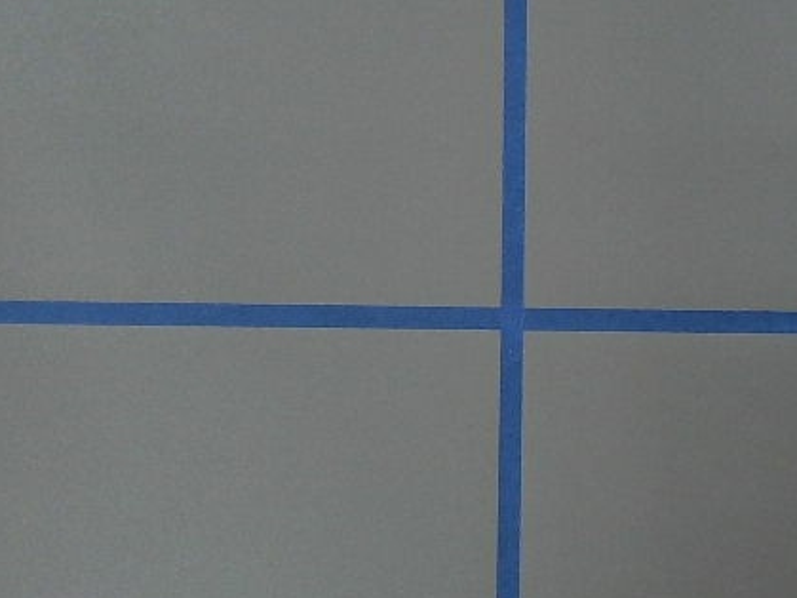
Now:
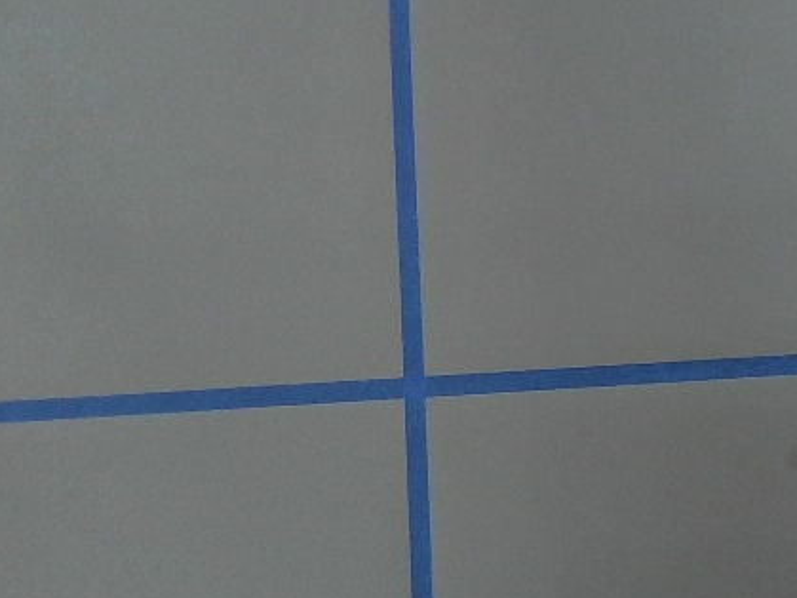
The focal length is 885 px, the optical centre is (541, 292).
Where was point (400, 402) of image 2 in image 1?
[495, 334]
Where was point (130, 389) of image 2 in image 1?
[203, 299]
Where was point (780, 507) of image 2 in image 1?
out of view
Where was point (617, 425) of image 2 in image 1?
[729, 376]
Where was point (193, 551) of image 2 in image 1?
[263, 477]
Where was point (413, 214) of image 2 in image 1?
[521, 128]
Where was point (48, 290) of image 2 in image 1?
[118, 185]
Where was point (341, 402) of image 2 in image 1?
[431, 330]
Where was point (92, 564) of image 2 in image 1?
[155, 484]
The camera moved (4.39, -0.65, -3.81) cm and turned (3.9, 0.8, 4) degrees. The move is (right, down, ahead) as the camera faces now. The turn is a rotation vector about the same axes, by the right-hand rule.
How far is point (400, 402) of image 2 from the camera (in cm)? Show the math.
In image 1: (495, 334)
Lens distortion: small
Without the rotation = (495, 334) rotated by (-3.9, -0.8, -4) degrees = (487, 398)
Disparity in x = 487 − 400 = 87 px
Pixels from centre = 487 − 541 = -54 px
Depth = (focal length × move right − pixels from centre × move ahead) / disparity = (885 × 4.39 − (-54) × (-3.81)) / 87 = (3885.15 − 205.74) / 87 = 3679.41 / 87 = 42.3 cm
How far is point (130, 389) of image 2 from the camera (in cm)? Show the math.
In image 1: (203, 299)
Lens distortion: small
Without the rotation = (203, 299) rotated by (-3.9, -0.8, -4) degrees = (191, 384)
Disparity in x = 191 − 130 = 61 px
Pixels from centre = 191 − 541 = -350 px
Depth = (focal length × move right − pixels from centre × move ahead) / disparity = (885 × 4.39 − (-350) × (-3.81)) / 61 = (3885.15 − 1333.5) / 61 = 2551.65 / 61 = 41.8 cm
